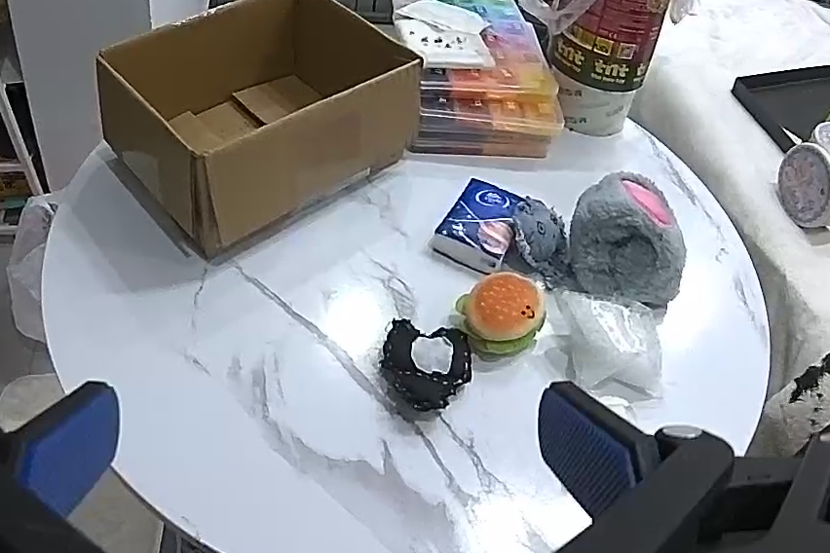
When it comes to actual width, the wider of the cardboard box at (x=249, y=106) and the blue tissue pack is the cardboard box.
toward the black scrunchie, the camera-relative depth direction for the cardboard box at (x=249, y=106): closer
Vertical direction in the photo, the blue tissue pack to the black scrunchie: down.
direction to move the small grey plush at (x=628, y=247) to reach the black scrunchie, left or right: left
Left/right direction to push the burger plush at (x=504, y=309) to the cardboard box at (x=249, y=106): left.
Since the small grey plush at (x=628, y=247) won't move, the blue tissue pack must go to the right in the image to meet it.
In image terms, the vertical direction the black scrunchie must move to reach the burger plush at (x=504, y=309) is up.
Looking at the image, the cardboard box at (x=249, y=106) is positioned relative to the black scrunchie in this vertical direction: up.
